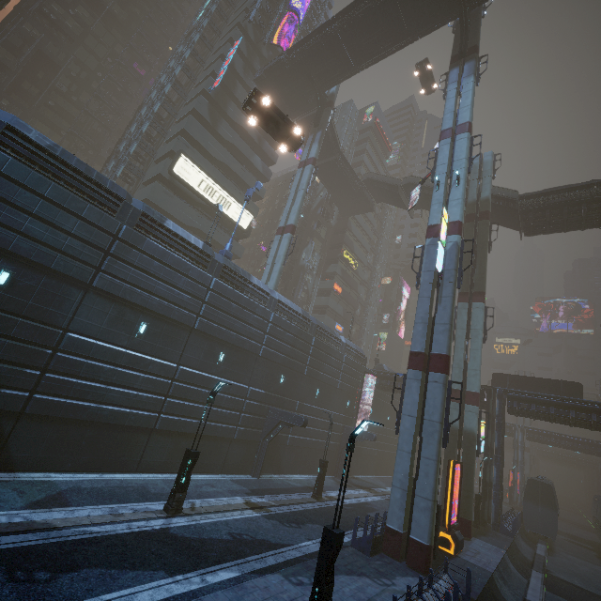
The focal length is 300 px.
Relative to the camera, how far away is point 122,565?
871 cm

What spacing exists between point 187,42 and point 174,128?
15106mm

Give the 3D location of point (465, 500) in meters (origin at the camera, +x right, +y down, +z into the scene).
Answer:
(12.03, 14.57, 21.94)

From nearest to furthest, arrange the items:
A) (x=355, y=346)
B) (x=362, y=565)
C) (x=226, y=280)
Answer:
(x=362, y=565), (x=226, y=280), (x=355, y=346)

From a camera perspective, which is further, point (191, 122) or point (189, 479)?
point (191, 122)

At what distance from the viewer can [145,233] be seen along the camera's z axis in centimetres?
1702

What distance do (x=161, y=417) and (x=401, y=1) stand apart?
128 ft

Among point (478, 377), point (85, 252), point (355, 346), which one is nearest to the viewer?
point (85, 252)

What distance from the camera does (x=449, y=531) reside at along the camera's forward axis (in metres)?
18.0

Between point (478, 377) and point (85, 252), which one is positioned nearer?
point (85, 252)

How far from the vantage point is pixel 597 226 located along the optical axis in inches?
1109

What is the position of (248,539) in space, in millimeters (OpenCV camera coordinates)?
(-2142, 9823, 12352)

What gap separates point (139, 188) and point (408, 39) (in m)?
30.8

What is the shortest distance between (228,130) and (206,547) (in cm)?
3821

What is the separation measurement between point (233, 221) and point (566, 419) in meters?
37.7

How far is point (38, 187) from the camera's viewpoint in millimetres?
13117

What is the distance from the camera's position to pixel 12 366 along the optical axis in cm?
1247

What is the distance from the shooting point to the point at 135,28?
53.7m

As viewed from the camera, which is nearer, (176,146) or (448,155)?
(448,155)

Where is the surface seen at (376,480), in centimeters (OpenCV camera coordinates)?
(878, 2089, 3491)

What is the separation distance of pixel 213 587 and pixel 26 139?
18795 millimetres

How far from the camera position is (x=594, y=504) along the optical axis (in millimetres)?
43188

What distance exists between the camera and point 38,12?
145 ft
